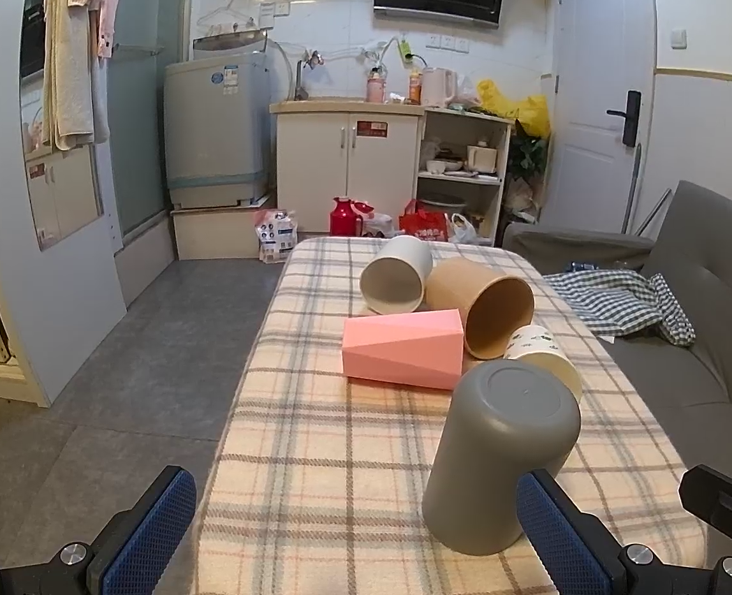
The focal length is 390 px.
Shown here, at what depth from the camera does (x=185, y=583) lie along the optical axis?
521 mm

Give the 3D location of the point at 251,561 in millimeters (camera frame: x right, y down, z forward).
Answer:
(-64, 145, 175)

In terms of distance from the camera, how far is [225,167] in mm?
1762

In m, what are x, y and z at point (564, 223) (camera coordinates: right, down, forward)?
(1.049, -0.427, 1.878)

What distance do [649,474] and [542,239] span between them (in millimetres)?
968

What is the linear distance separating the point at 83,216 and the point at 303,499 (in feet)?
4.471

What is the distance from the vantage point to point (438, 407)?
1.002 ft

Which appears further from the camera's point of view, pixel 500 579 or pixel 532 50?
pixel 532 50

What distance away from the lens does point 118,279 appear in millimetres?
1357

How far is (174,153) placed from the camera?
1711mm

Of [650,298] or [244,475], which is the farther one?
[650,298]

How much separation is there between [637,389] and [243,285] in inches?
59.87

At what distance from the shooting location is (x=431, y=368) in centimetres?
29.9

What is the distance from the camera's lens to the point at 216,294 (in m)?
1.587

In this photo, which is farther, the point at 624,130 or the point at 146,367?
the point at 624,130

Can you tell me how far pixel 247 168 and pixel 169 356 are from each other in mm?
1022

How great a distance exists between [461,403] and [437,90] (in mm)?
2047

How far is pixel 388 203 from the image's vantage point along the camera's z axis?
196.6 cm

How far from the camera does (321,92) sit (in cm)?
204.7

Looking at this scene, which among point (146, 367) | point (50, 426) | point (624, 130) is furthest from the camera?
point (624, 130)

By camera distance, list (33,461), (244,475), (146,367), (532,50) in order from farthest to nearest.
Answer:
(532,50) > (146,367) > (33,461) > (244,475)

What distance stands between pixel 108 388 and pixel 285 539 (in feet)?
3.626

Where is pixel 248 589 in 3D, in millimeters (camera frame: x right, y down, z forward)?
(-63, 153, 159)
